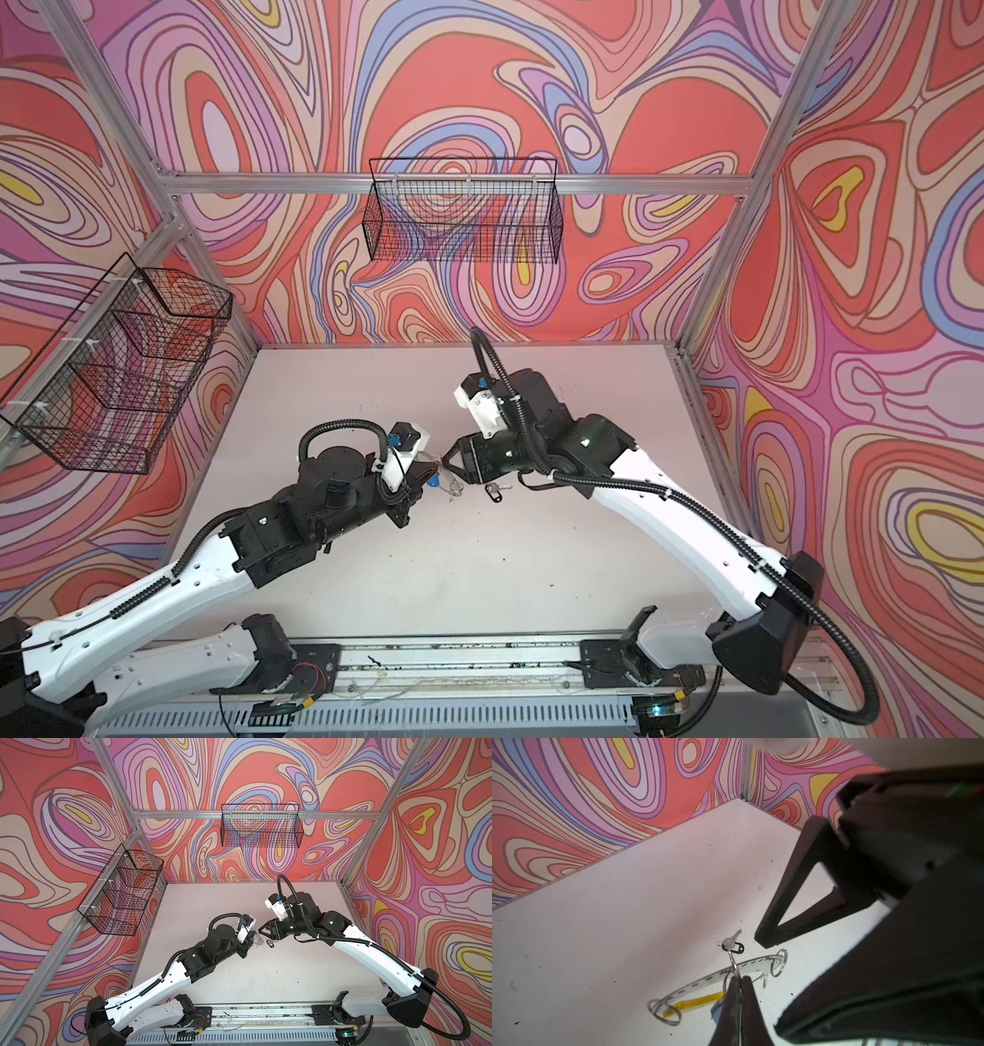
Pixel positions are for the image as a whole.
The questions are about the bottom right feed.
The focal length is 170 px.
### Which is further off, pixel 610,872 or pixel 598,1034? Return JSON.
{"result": "pixel 610,872"}

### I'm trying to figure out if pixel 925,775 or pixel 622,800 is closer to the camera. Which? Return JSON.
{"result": "pixel 925,775"}

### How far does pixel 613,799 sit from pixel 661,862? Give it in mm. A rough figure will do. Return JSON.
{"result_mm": 204}

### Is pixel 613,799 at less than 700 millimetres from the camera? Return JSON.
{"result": true}

